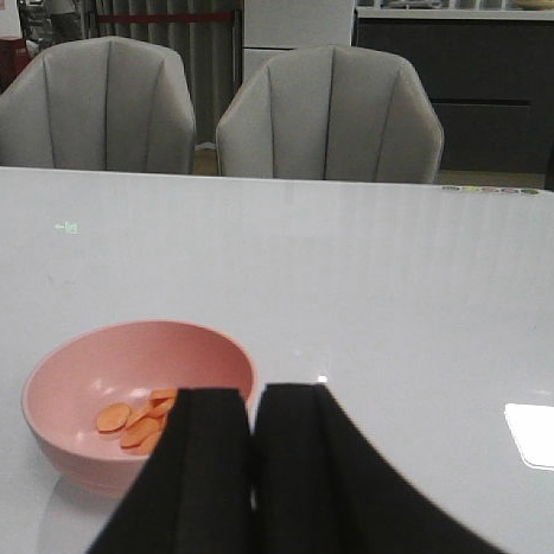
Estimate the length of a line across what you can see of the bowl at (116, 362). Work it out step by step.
Actual span ≈ 13.1 cm
Edges: (45, 453), (216, 331)
Span in pixels = √((216 - 45)² + (453 - 331)²) = 210 px
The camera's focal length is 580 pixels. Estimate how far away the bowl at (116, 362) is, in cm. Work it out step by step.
Depth = focal length × actual span / span in pixels = 580 × 13.1 / 210 = 36.2 cm
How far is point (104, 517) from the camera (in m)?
0.32
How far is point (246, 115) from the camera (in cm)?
118.1
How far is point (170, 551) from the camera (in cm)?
7.0
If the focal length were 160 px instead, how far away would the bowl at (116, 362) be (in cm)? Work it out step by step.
Depth = focal length × actual span / span in pixels = 160 × 13.1 / 210 = 10.0 cm
